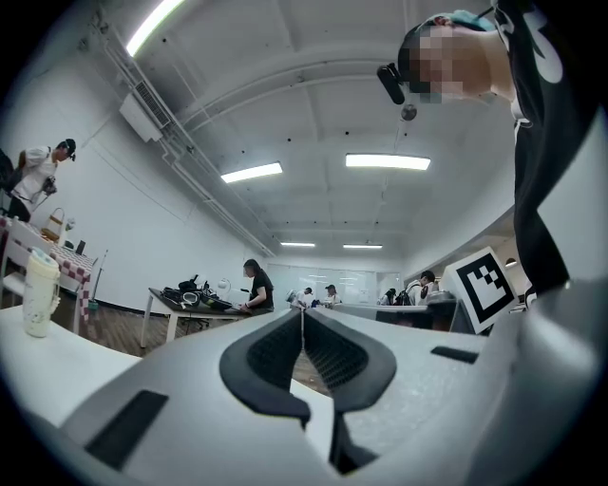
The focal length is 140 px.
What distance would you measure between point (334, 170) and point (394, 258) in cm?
393.3

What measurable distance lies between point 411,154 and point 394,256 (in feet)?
12.236

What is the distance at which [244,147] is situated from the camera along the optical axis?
2447 millimetres

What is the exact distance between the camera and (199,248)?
3007 mm

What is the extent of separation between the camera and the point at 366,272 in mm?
4766

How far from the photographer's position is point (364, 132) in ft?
6.293

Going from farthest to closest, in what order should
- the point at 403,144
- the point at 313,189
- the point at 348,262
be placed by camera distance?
the point at 348,262, the point at 313,189, the point at 403,144

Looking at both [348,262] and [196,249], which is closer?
[196,249]

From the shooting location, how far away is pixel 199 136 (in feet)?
6.867

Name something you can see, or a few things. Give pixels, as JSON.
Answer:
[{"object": "cup", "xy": [38, 294]}]

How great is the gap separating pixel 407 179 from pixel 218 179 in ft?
14.192

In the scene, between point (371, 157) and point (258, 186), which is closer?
point (371, 157)

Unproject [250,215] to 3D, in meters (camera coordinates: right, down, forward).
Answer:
(-1.769, -0.809, 4.611)

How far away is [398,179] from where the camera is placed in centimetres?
264.9

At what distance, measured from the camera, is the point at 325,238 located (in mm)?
5560

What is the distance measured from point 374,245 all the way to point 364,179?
2.012 meters

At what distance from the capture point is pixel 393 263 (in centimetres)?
462.3

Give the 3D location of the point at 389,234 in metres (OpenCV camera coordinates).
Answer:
(3.138, -0.180, 4.732)
